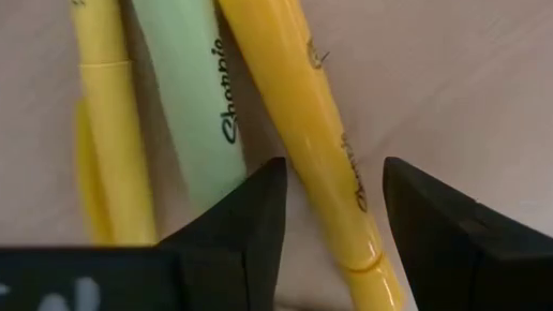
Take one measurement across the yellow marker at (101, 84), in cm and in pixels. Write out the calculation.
Physical size ≈ 1.0 cm
Edges: (84, 88), (130, 80)
Size in the image = √((130 − 84)² + (88 − 80)²) = 47 px
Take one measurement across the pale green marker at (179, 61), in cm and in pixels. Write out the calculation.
Physical size ≈ 1.6 cm
Edges: (154, 69), (222, 49)
Size in the image = √((222 − 154)² + (69 − 49)²) = 71 px
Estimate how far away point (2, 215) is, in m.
0.093
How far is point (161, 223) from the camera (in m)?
0.102
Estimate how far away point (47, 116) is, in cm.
8.8
